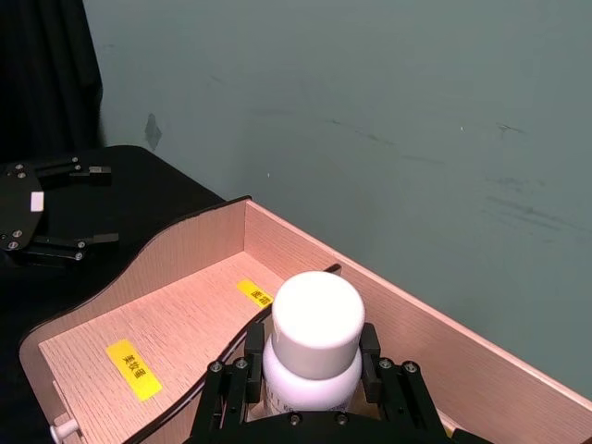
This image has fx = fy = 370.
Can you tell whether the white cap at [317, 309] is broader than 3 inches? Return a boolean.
false
